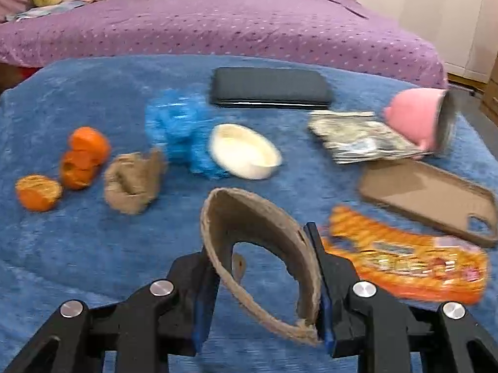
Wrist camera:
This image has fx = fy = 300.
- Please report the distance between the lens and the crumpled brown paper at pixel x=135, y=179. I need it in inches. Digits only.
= 8.1
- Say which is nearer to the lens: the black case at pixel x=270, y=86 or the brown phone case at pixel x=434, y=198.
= brown phone case
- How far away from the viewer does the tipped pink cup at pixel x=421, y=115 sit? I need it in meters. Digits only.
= 0.286
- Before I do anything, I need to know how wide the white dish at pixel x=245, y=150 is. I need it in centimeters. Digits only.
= 6.2
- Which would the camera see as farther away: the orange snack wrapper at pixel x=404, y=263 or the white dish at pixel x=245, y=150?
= white dish
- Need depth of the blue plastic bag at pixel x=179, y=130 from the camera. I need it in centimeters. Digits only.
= 24.1
